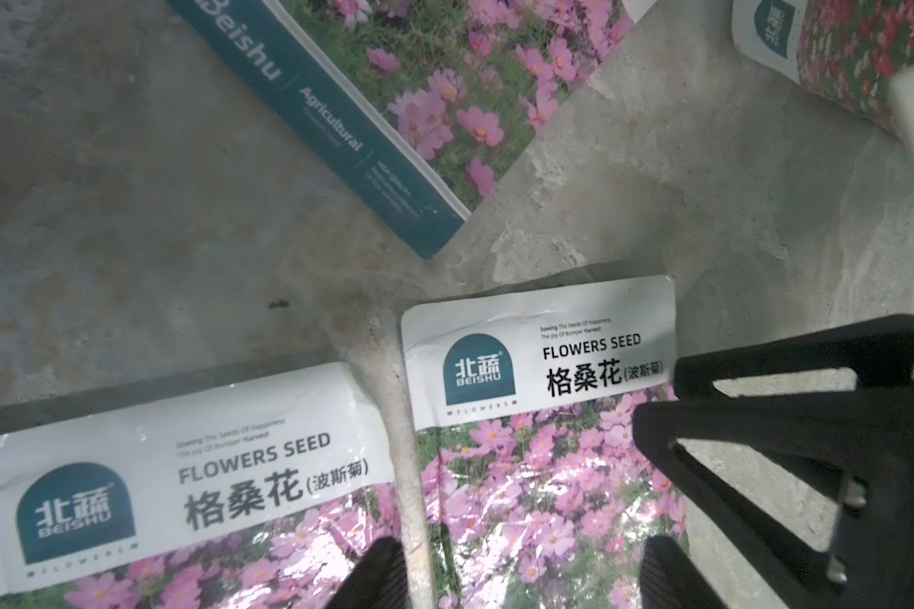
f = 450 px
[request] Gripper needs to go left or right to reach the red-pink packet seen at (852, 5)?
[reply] Right, that's it.
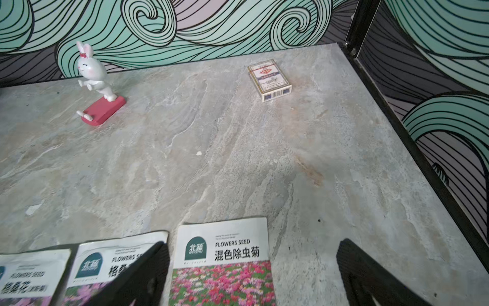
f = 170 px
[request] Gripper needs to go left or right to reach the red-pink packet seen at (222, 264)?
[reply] Left, that's it.
